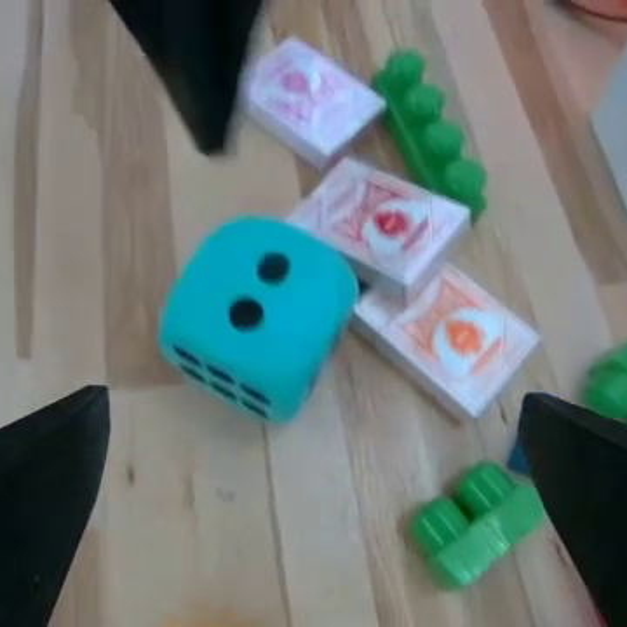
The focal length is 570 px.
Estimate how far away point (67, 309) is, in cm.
34.9
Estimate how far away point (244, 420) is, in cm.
32.5
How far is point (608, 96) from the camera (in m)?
0.388
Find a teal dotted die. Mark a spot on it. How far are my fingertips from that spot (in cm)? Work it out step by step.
Where the fingertips would meet: at (320, 413), depth ≈ 10.9 cm
Teal dotted die: at (262, 296), depth ≈ 27.2 cm
Forward = object depth − fingertip depth = 27.2 − 10.9 = 16.3 cm
Right of the fingertips ≈ -1.2 cm
Down from the fingertips ≈ -2.8 cm
Total distance = √(forward² + right² + down²) = √(16.3² + (-1.2)² + (-2.8)²) = 16.6 cm
